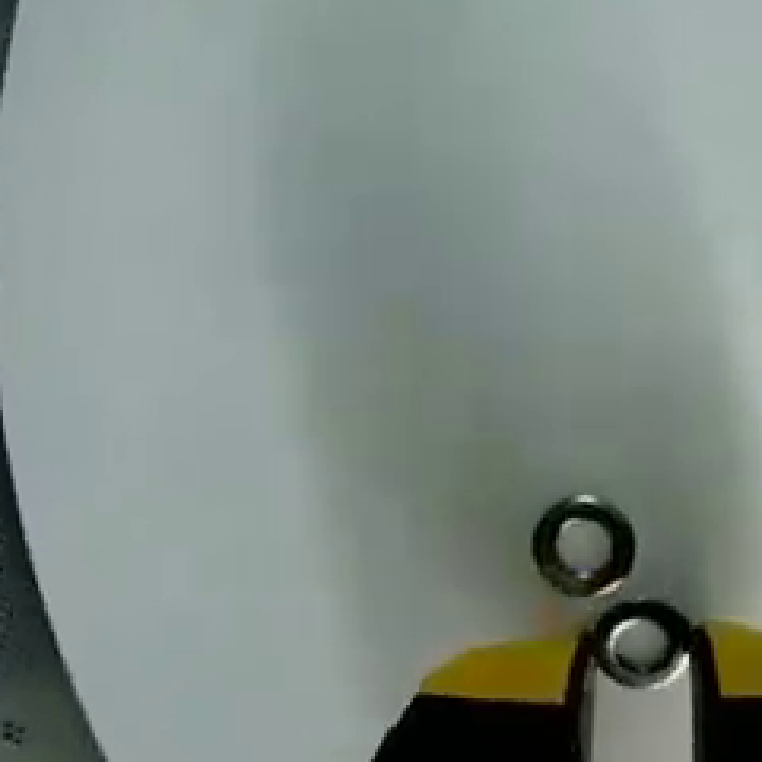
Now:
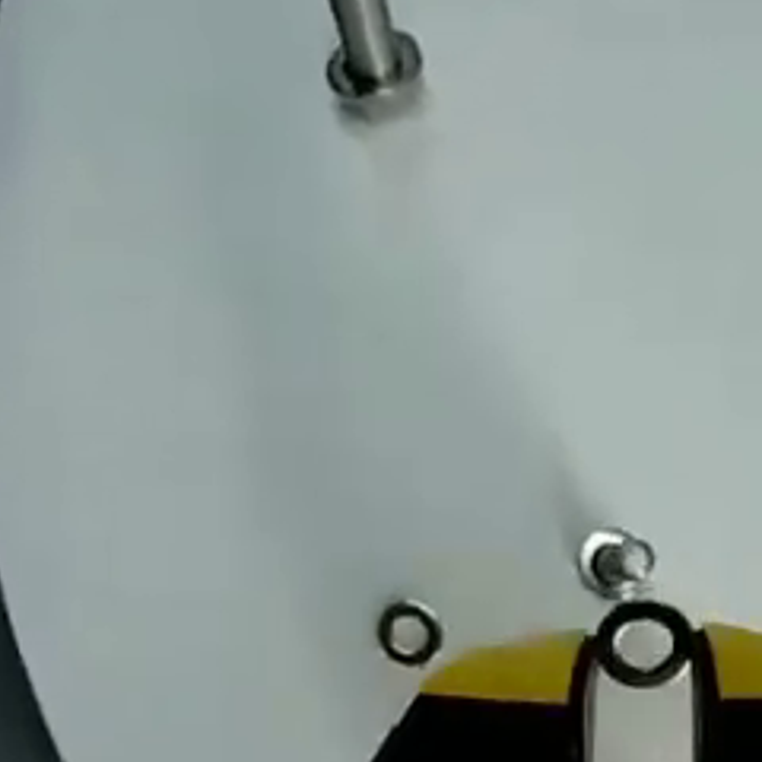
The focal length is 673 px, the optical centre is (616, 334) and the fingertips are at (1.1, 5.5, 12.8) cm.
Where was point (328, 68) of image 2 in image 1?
out of view
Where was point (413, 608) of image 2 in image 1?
[591, 508]
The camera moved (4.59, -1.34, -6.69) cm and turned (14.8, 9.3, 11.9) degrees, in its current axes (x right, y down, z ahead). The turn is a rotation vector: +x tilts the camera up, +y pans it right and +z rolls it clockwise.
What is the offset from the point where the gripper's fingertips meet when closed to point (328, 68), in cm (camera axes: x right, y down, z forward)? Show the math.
Match in image 1: out of view, so can't triangulate
Depth by eye ≈ 22.3 cm
Right of the camera ≈ -10.9 cm
Down from the camera ≈ -10.0 cm
Offset = (right, down, depth) − fingertips = (-10.9, -10.0, 22.3) − (1.1, 5.5, 12.8) = (-12.0, -15.5, 9.5) cm
Between the fingers? no
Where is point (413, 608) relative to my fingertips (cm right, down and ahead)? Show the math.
Match in image 1: (591, 508)
Lens distortion: too large to triangulate
Depth by eye ≈ 17.7 cm
Right of the camera ≈ -5.9 cm
Down from the camera ≈ 8.0 cm
Offset = (right, down, depth) − fingertips = (-5.9, 8.0, 17.7) − (1.1, 5.5, 12.8) = (-7.0, 2.5, 4.9) cm
Between the fingers? no
